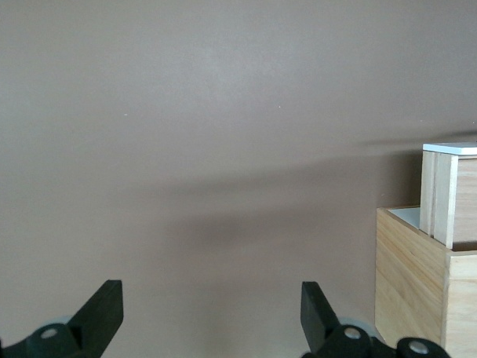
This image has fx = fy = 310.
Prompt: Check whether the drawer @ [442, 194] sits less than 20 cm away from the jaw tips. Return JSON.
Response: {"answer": false}

